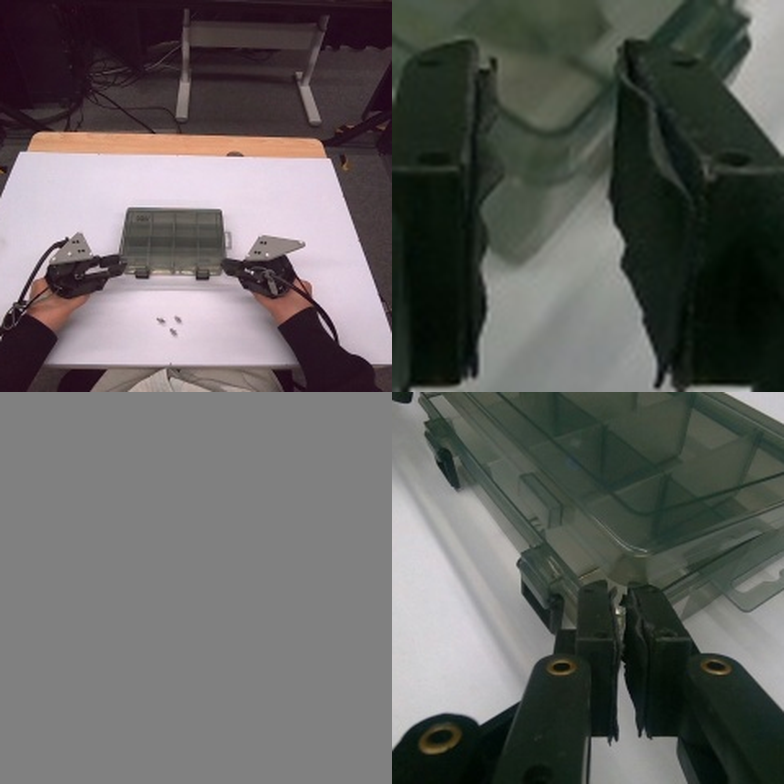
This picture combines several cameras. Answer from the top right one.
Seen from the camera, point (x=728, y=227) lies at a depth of 0.080 metres.
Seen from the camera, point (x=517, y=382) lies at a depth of 0.130 metres.
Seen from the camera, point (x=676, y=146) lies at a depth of 0.086 metres.
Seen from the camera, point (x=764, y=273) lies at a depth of 0.080 metres.
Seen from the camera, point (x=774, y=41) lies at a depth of 0.184 metres.
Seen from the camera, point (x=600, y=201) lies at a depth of 0.150 metres.
